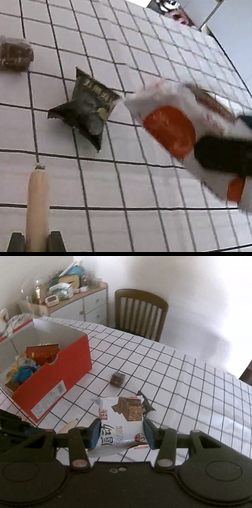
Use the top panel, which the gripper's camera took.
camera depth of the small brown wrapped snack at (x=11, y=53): 273 mm
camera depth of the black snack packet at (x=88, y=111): 270 mm
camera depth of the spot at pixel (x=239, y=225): 349 mm
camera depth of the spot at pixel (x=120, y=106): 345 mm
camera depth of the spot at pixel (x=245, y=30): 2225 mm
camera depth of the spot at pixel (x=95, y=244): 231 mm
